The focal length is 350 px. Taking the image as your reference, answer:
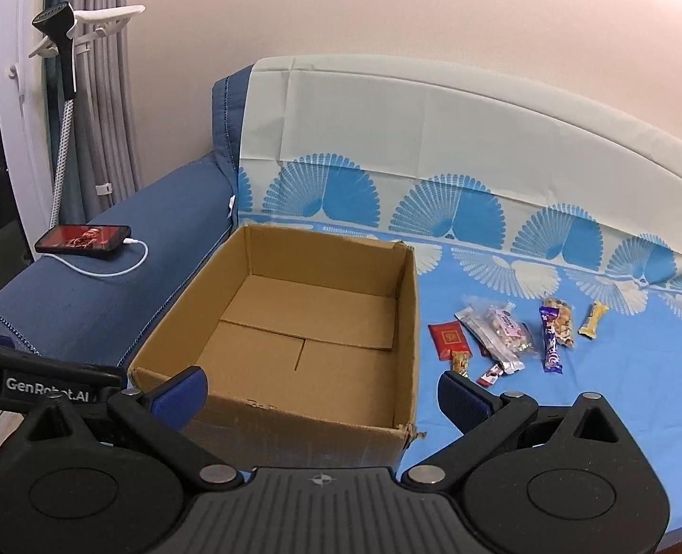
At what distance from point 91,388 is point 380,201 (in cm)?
72.3

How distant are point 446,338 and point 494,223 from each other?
0.353m

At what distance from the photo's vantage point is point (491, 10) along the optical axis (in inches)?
25.50

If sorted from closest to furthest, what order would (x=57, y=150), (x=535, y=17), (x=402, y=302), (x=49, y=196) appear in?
(x=402, y=302), (x=535, y=17), (x=57, y=150), (x=49, y=196)

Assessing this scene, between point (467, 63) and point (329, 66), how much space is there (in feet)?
1.186

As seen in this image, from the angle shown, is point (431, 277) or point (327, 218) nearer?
point (431, 277)

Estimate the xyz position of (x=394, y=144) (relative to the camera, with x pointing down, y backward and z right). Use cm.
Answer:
(-28.7, -72.5, 11.7)

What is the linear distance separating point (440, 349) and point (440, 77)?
0.560 meters

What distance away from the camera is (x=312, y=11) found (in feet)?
2.399

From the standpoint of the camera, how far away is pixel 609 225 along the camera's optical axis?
699 mm

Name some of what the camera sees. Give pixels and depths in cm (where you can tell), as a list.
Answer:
- purple bar (550,345): 50.9 cm
- white cable (115,274)
- red packet (450,341): 54.6 cm
- open cardboard box (312,331): 51.5 cm
- snacks (507,335): 52.7 cm
- garment steamer (64,32)

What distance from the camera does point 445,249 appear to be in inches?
30.73

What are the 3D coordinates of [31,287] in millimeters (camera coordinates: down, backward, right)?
(10, -330, -401)

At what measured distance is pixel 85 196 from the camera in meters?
0.783

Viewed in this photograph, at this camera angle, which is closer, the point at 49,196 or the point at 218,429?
the point at 218,429

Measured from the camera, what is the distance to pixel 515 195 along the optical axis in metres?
0.726

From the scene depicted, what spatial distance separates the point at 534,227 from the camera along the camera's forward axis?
2.436ft

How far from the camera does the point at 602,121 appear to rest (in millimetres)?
618
